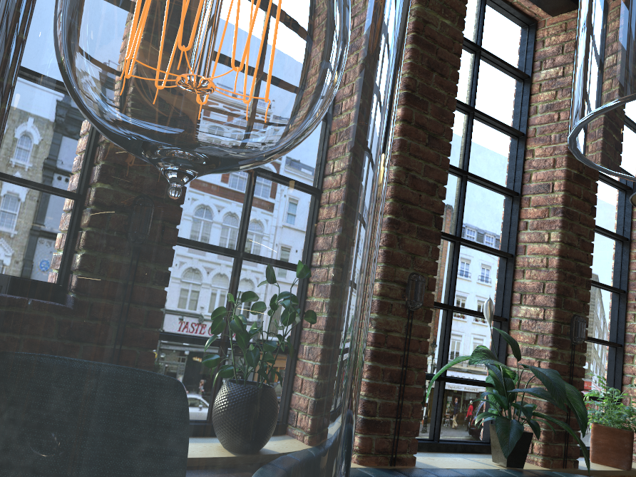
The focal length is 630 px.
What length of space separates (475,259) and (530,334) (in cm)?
46

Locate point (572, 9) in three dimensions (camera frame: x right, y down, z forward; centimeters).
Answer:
(138, -125, 352)

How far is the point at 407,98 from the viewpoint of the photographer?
8.57ft

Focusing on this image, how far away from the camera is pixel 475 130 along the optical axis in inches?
133

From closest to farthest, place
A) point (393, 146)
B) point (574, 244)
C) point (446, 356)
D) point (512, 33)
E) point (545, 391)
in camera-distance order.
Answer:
point (393, 146) → point (545, 391) → point (446, 356) → point (574, 244) → point (512, 33)

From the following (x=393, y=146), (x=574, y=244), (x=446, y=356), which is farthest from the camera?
(x=574, y=244)

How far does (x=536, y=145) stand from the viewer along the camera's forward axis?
3532 mm

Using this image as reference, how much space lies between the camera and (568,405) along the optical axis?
3.12 metres

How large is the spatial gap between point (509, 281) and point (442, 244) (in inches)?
21.3

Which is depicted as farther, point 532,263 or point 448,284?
point 532,263

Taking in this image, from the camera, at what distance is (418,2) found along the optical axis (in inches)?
105

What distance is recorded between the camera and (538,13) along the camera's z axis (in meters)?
3.60

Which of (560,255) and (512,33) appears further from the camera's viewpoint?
(512,33)

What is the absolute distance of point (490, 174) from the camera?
344 centimetres

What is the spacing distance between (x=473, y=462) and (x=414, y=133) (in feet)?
4.92

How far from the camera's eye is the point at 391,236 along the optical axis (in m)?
2.53

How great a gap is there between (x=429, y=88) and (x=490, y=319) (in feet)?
3.67

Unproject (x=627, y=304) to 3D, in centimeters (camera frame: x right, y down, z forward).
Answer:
(196, 42, 424)

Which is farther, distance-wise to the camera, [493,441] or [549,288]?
[549,288]

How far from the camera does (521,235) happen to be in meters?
3.49

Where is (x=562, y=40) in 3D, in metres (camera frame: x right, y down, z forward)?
(1.33, -1.09, 3.54)

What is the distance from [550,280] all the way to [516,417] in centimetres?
71

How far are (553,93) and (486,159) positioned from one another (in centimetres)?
54
